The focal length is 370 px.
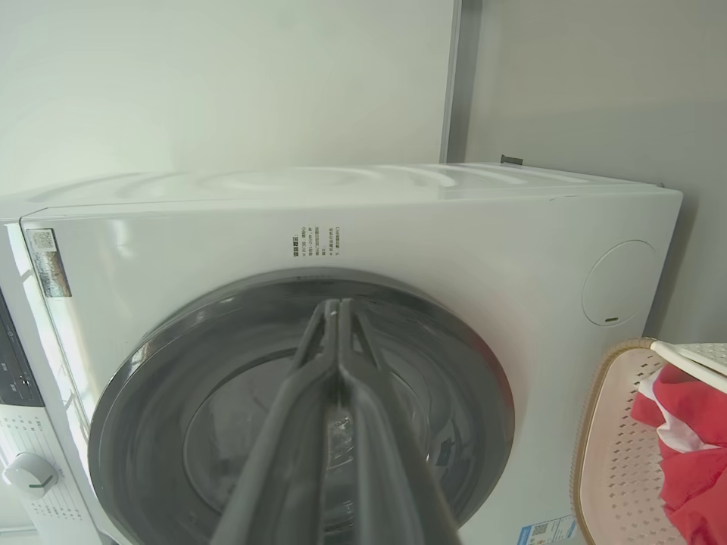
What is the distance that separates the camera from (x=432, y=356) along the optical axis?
42.4cm

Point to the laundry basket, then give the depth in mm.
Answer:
(620, 462), 450 mm

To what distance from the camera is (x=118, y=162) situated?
0.904 metres

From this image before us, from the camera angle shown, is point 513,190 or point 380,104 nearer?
point 513,190

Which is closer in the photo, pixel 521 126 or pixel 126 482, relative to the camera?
pixel 126 482

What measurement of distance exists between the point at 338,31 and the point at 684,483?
40.09 inches

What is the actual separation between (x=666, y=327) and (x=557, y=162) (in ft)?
1.184

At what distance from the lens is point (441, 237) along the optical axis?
40.6 cm

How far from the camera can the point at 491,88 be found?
0.964 metres

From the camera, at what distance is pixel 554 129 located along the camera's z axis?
731 mm

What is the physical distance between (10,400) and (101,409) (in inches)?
6.83

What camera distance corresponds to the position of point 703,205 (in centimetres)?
45.8

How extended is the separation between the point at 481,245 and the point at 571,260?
11.9cm

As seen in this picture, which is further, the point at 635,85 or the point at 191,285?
the point at 635,85

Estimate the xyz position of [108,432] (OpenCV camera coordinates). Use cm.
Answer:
(-27.2, 17.0, 37.8)

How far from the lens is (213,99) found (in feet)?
2.953

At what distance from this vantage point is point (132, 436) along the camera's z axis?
1.274 ft

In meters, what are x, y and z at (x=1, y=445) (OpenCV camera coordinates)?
(-0.478, 0.227, 0.452)
